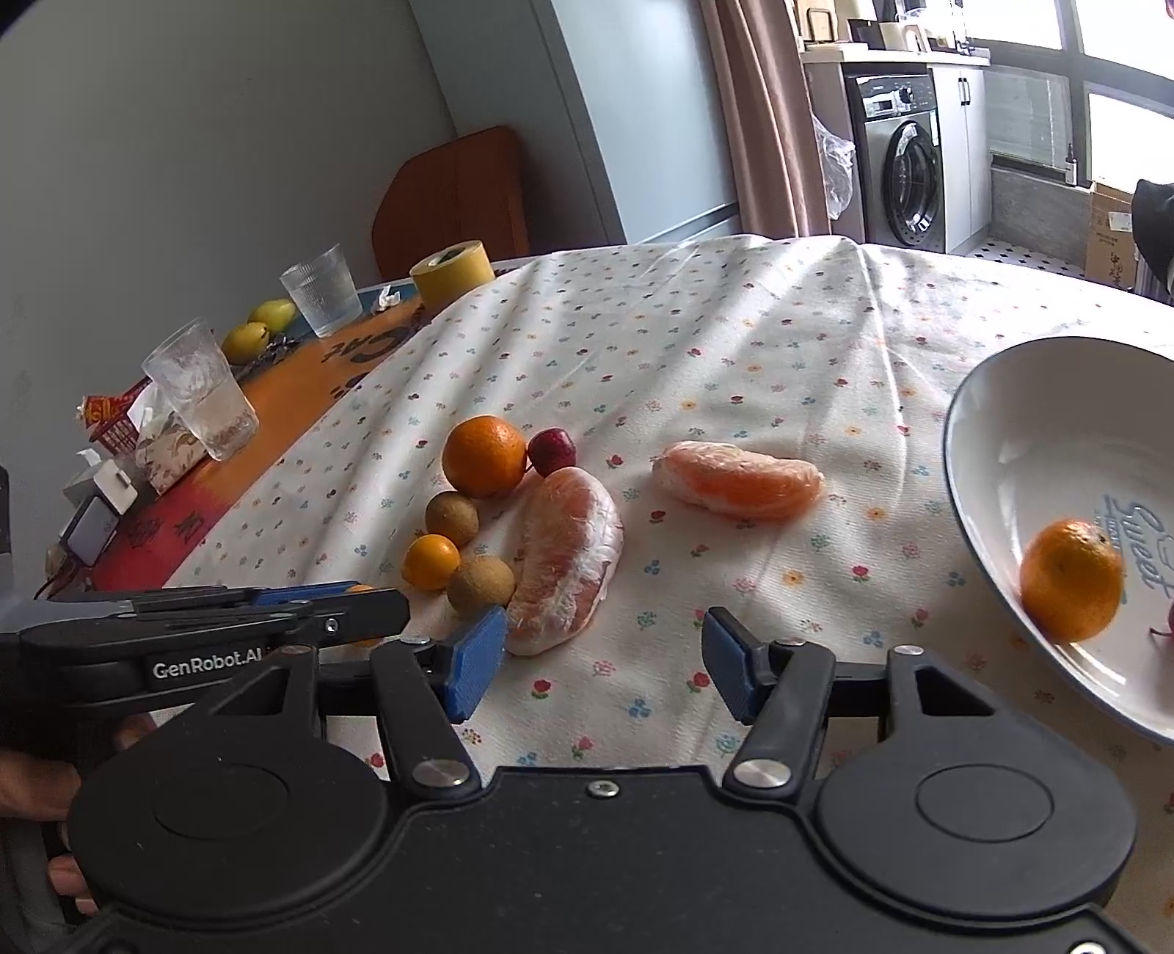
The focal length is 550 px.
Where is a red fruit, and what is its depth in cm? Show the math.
Pixel: (552, 448)
Endpoints: (529, 459), (572, 442)
Size in pixels = sqrt((572 - 529)**2 + (459 - 442)**2) = 46 px
Physical size ~ 2.3 cm
Depth = focal length * physical size / size in pixels = 550 * 2.3 / 46 = 27.5 cm
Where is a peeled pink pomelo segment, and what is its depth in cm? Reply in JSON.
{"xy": [572, 541], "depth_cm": 21.2}
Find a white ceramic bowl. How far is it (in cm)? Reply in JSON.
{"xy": [1057, 428], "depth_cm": 18.5}
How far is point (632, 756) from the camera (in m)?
0.16
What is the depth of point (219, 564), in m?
0.30
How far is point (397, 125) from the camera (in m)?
1.06
